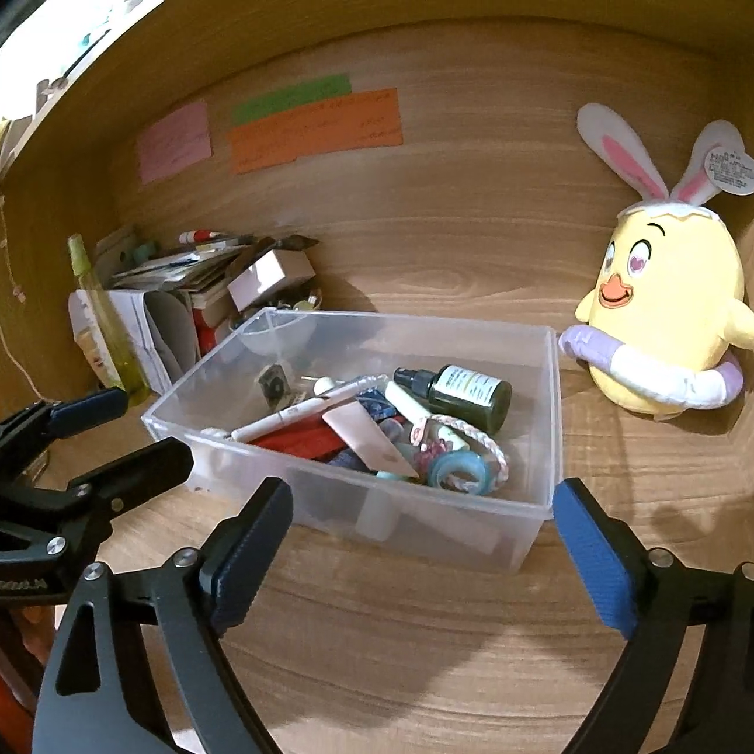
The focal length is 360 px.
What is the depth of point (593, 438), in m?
0.261
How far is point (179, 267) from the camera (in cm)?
29.4
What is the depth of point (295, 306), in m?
0.354
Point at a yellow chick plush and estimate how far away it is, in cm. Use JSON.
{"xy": [662, 312], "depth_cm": 20.2}
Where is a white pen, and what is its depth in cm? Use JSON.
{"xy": [318, 404], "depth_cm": 26.4}
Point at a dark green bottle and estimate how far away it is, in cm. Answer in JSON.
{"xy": [480, 399], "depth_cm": 24.8}
